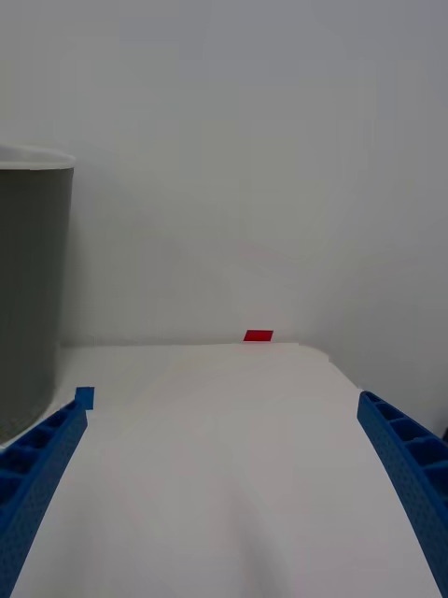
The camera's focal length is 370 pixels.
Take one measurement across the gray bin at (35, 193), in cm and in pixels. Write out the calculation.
Physical size ~ 25.6 cm
Opposite edges: (37, 148), (37, 418)
Size in the image = 418 - 148 = 270 px
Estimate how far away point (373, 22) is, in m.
0.39
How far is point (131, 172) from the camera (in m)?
0.39
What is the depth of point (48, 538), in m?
0.24
